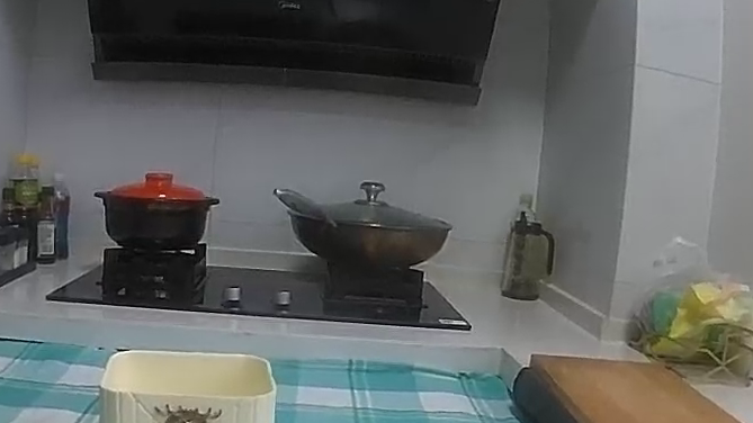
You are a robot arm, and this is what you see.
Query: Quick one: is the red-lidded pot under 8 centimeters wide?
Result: No.
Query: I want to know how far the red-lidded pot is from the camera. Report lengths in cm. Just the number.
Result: 125.6
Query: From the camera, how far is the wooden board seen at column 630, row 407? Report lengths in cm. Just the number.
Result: 74.8
